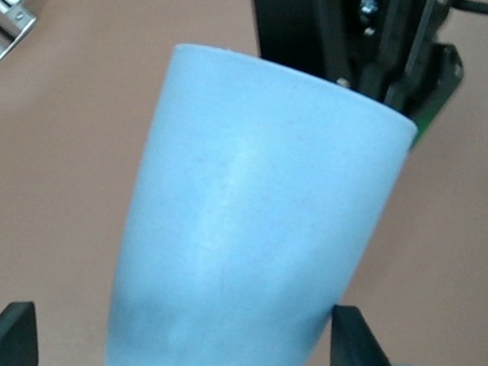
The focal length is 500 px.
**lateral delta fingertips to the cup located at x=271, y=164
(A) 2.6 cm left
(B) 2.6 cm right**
B

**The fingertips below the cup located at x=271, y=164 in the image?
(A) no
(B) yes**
B

